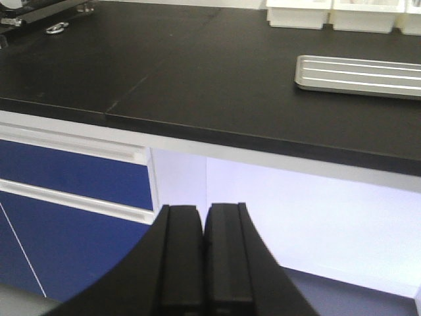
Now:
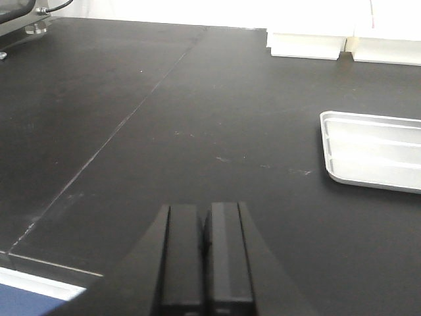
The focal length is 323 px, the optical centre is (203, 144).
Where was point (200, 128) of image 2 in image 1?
[213, 65]
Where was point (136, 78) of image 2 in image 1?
[166, 39]
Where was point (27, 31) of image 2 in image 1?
[78, 10]
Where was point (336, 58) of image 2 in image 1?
[320, 28]
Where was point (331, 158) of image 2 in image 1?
[300, 79]
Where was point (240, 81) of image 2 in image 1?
[244, 41]
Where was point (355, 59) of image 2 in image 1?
[335, 28]
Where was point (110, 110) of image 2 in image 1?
[150, 55]
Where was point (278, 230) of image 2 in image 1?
[259, 109]
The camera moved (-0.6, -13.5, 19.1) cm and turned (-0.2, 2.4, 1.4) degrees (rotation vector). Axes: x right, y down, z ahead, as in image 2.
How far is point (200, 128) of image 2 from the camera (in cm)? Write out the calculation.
In image 1: (213, 65)
Lens distortion: small
With the camera's turn undone = (213, 65) rotated by (0.2, -2.4, -1.4) degrees = (198, 64)
Parallax in y = 64 − 128 = -64 px
Pixels from centre = 64 − 144 = -80 px
Depth = (focal length × move down − pixels from centre × move ahead) / parallax = (323 × (-13.5) − (-80) × 19.1) / (-64) = (-4360.5 − (-1528)) / (-64) = -2832.5 / (-64) = 44.3 cm
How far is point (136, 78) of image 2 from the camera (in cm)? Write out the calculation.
In image 1: (166, 39)
Lens distortion: small
With the camera's turn undone = (166, 39) rotated by (0.2, -2.4, -1.4) degrees = (150, 38)
Parallax in y = 38 − 78 = -40 px
Pixels from centre = 38 − 144 = -106 px
Depth = (focal length × move down − pixels from centre × move ahead) / parallax = (323 × (-13.5) − (-106) × 19.1) / (-40) = (-4360.5 − (-2024.6)) / (-40) = -2335.9 / (-40) = 58.4 cm
